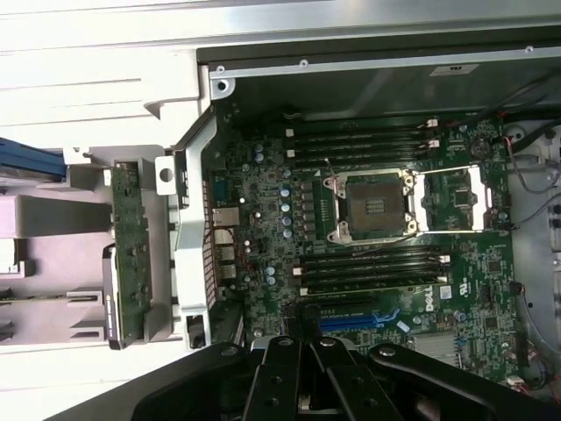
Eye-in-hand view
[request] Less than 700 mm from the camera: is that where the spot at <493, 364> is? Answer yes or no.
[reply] yes
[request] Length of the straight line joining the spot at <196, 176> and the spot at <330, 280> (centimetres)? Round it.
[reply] 19
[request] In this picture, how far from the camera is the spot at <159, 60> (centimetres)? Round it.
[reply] 20
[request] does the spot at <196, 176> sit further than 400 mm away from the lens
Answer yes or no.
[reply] no
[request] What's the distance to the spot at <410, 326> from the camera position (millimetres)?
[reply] 355
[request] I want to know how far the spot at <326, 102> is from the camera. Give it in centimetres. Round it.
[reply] 30
